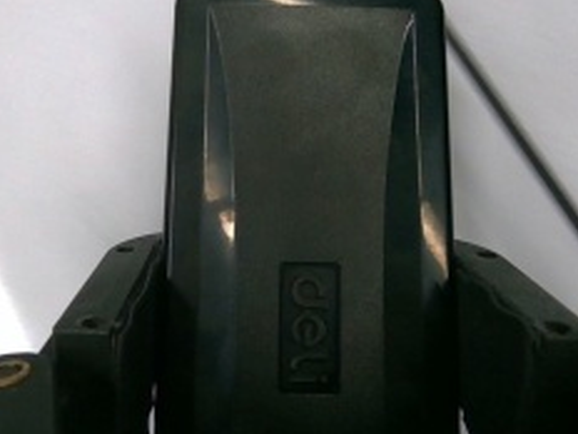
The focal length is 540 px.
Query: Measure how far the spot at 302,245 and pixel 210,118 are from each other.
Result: Roughly 2.4 cm.
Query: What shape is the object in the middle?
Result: It is a long rectangle with a slightly curved raised panel.
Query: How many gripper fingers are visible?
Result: Two gripper fingers are visible, one on each side.
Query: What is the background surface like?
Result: A plain, whitish surface
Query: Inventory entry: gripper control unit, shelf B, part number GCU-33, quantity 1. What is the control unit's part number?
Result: The control unit's part number is GCU-33.
